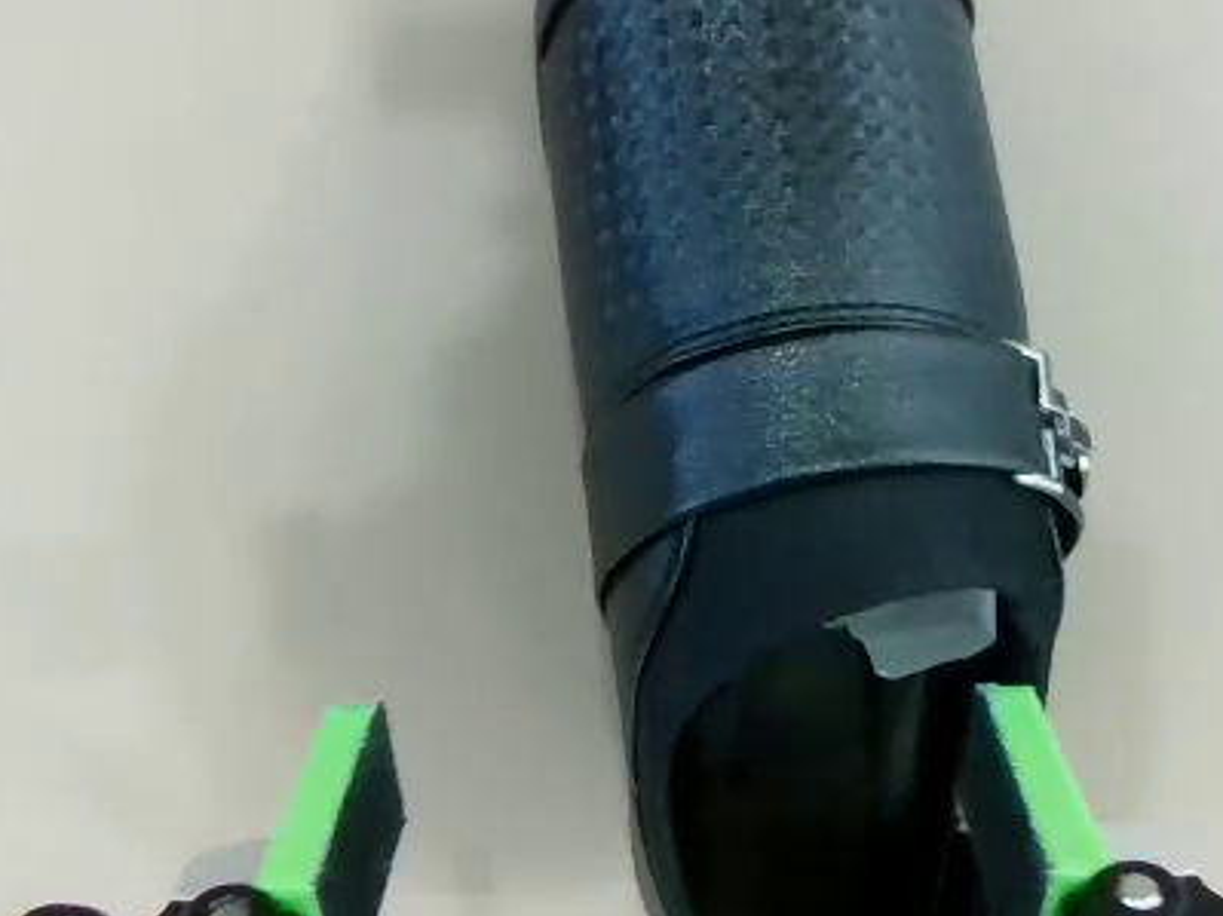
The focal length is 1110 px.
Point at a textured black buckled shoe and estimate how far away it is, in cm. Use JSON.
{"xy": [835, 448], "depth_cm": 14.8}
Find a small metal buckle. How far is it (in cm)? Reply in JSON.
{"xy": [1068, 439], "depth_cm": 16.6}
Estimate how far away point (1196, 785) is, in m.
0.283
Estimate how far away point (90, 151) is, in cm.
20.3
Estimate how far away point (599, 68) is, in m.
0.176
